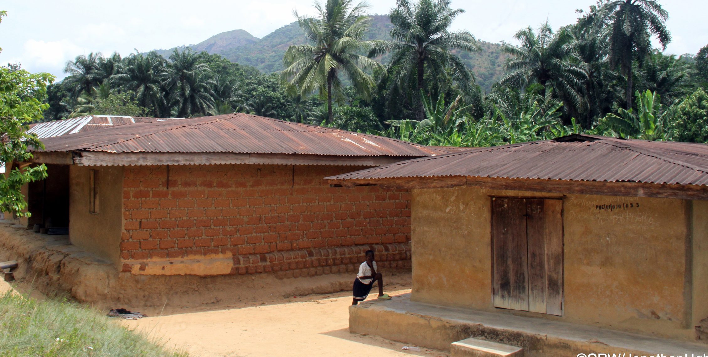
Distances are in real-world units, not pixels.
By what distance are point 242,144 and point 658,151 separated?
5.79 metres

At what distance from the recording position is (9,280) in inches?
425

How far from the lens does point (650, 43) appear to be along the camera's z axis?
112 feet

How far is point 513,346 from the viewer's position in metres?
6.29

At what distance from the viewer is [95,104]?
3761 centimetres

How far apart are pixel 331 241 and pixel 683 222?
605 cm

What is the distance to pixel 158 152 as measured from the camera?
8.07 metres

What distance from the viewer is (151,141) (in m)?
8.50

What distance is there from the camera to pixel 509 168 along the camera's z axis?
6600 mm

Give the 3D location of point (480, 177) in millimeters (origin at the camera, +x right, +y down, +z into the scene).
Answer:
(1410, -9, 6523)

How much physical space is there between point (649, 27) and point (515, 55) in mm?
7730

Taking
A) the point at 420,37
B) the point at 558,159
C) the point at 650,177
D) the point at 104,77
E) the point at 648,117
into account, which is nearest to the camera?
the point at 650,177

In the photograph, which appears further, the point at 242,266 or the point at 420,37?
the point at 420,37

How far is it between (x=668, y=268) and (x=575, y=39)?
1388 inches

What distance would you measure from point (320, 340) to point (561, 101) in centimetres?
3002

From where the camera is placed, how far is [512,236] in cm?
713

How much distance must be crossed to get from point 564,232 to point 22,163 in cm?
1098

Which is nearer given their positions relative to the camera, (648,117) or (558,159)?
(558,159)

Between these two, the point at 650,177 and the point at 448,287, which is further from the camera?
the point at 448,287

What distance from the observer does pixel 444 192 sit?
7.71 metres

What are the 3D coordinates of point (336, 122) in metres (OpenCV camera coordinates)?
(-1.16, -3.69, 38.31)

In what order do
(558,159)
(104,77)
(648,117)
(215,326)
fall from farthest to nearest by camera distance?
(104,77), (648,117), (215,326), (558,159)

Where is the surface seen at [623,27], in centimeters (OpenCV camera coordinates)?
(1526, -857, 3329)
